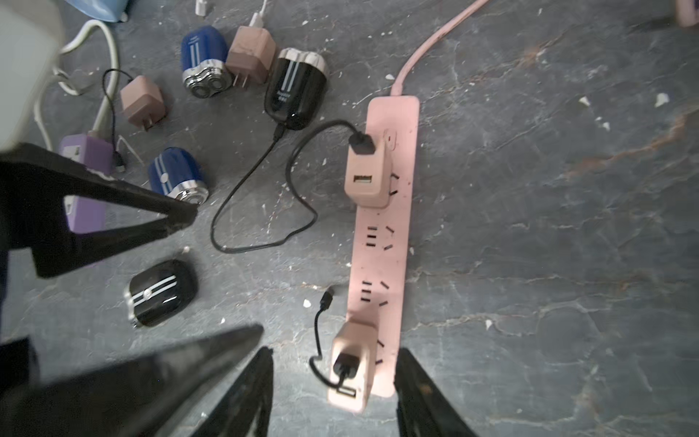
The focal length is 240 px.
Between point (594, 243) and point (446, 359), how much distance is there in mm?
144

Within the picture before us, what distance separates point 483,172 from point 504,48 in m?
0.110

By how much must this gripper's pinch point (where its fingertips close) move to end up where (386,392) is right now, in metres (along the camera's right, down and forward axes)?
(0.038, 0.076, 0.096)

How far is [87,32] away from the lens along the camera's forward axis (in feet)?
1.224

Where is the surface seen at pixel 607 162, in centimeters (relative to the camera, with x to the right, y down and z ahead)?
(21.6, -4.2, 19.5)

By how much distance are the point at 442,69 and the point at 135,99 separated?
352 mm

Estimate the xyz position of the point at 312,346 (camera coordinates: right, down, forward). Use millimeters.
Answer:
(-23, 115, 236)

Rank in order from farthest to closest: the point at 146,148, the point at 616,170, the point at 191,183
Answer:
the point at 146,148
the point at 191,183
the point at 616,170

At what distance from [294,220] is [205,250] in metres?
0.112

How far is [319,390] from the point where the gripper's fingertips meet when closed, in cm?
16.8

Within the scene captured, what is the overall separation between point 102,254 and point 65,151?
0.301 m

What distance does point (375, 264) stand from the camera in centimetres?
20.2

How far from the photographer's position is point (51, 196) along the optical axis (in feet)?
0.373

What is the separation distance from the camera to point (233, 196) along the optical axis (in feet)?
0.911

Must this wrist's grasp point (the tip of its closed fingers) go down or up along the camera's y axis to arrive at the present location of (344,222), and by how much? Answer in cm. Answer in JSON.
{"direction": "up", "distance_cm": 4.7}

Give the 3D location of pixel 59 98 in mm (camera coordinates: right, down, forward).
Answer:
(-429, -174, 378)

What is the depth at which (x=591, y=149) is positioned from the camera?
199mm

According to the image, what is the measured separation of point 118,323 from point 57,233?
0.833ft

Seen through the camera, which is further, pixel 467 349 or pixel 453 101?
pixel 453 101

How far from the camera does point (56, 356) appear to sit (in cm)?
31.6

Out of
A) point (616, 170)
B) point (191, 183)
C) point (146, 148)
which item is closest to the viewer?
point (616, 170)

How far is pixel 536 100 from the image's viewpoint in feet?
0.696

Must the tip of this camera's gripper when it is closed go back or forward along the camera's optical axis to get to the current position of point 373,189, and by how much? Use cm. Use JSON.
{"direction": "forward", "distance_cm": 6.8}

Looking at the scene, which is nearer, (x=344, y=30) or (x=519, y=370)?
(x=519, y=370)

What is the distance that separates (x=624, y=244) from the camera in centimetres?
18.7

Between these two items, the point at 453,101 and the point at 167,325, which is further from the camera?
the point at 167,325

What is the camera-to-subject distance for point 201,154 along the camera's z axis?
0.296 metres
